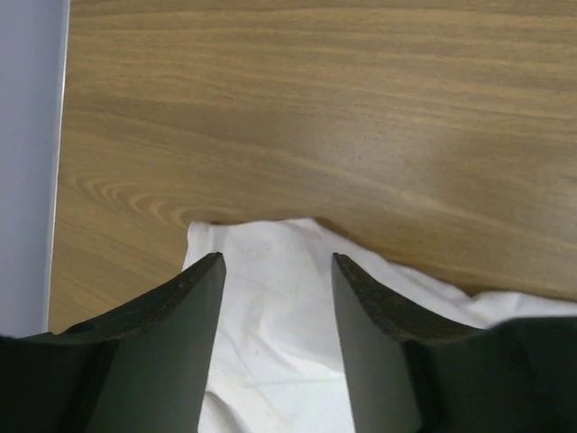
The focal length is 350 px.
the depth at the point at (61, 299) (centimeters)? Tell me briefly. The distance between the lens and the point at (61, 299) is 32.8 centimeters.
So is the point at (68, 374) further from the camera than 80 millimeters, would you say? nope
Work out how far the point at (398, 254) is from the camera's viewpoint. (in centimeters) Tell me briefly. Seen from the camera, the point at (398, 254) lies at a depth of 19.5 centimeters.
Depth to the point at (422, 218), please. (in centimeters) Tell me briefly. The point at (422, 218) lies at roughly 18.8 centimeters from the camera.
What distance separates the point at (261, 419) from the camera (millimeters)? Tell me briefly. Measured from the camera, the point at (261, 419) is 243 millimeters away.
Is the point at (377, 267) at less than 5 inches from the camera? nope
